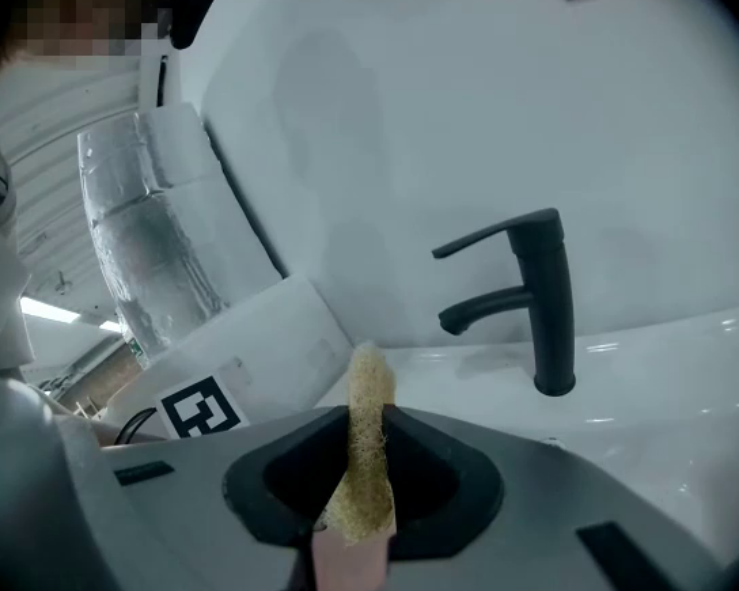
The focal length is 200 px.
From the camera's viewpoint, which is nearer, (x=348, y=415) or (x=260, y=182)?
(x=348, y=415)

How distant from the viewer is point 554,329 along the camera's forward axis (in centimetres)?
14.0

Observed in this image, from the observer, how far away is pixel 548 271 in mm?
127

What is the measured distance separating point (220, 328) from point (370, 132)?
0.396 m

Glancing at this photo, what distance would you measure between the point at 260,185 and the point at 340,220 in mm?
260

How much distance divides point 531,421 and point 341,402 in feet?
0.932

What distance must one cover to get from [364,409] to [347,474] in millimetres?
40

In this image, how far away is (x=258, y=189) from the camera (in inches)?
17.08

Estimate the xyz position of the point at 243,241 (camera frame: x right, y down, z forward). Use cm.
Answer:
(-31.1, -13.9, 45.9)

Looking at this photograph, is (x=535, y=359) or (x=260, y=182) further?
(x=260, y=182)

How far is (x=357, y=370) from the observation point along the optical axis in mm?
112

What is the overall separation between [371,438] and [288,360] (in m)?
0.342

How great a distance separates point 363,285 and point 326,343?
169 millimetres

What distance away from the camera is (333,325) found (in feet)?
1.571

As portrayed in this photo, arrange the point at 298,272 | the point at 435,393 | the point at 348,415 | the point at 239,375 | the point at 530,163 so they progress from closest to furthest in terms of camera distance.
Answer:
the point at 348,415 → the point at 530,163 → the point at 435,393 → the point at 239,375 → the point at 298,272

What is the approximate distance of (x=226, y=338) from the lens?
320 millimetres

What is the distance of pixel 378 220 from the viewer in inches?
11.84

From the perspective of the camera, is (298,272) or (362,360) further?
(298,272)

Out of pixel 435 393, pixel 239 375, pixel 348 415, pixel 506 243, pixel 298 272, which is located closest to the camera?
pixel 348 415

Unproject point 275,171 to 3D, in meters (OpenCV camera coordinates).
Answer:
(-0.195, -0.261, 0.375)

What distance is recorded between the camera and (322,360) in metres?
0.438

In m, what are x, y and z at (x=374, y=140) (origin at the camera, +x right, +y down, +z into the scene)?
(0.007, -0.210, 0.244)

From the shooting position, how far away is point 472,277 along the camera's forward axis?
263 mm
